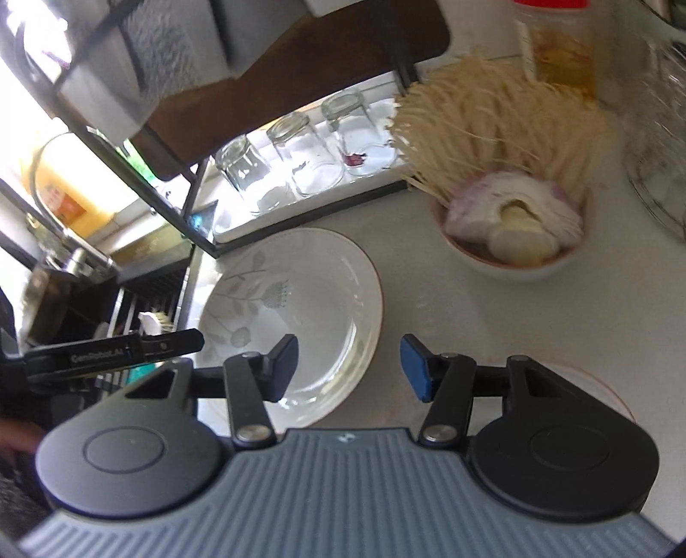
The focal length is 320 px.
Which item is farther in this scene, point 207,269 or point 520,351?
point 207,269

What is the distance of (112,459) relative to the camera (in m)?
0.038

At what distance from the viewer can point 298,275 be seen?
0.311 metres

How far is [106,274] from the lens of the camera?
0.527m

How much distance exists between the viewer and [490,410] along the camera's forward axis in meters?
0.178

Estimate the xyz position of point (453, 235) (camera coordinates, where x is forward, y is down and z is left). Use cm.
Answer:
(19.1, -1.8, -6.6)

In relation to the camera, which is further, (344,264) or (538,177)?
(344,264)

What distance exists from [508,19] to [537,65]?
8.0 cm

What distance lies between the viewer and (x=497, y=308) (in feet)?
0.739

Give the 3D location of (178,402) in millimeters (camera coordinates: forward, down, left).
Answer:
(62, 33, 40)

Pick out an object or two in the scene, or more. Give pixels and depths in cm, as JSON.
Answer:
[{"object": "white bowl", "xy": [516, 273], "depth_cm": 17.4}, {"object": "red-capped jar", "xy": [557, 51], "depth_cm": 22.9}]

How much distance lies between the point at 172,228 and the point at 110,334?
23.2 centimetres

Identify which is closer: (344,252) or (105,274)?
(344,252)

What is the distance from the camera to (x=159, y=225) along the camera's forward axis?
20.15 inches

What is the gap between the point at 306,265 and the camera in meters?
0.304

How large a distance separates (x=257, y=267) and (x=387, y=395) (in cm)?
18.1

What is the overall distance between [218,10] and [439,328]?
0.304 m

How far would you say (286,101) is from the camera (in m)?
0.306
